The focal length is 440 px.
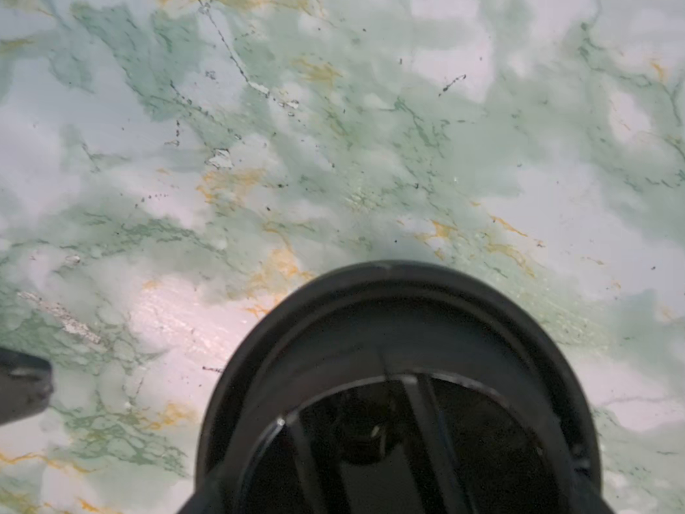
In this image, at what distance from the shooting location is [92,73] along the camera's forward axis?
215 mm

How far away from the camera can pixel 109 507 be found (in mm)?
230

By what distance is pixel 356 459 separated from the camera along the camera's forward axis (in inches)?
3.22

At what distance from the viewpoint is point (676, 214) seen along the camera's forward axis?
180mm

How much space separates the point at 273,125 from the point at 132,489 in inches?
7.00

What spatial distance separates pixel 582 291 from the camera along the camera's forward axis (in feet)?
0.620

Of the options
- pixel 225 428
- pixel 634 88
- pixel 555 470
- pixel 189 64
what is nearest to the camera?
pixel 555 470

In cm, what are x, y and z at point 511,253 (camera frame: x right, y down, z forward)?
(7.8, -0.2, 19.2)

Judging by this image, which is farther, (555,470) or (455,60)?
(455,60)

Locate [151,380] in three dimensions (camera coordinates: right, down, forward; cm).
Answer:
(-9.0, 5.5, 22.2)

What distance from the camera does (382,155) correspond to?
0.648 ft

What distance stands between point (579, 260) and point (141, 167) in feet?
0.680

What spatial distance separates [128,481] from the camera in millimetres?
228

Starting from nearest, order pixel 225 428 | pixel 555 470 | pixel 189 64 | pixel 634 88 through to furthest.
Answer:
pixel 555 470, pixel 225 428, pixel 634 88, pixel 189 64

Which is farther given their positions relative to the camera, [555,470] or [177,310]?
[177,310]

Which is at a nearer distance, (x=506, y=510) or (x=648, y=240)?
(x=506, y=510)

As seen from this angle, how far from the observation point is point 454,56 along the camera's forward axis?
0.189 meters

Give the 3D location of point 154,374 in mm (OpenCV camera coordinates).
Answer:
(-88, 52, 222)

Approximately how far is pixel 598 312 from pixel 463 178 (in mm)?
83

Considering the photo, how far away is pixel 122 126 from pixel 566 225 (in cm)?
21.1

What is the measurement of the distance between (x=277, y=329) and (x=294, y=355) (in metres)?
0.010

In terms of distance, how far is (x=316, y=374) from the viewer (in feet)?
0.258

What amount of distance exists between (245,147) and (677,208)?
0.197 m
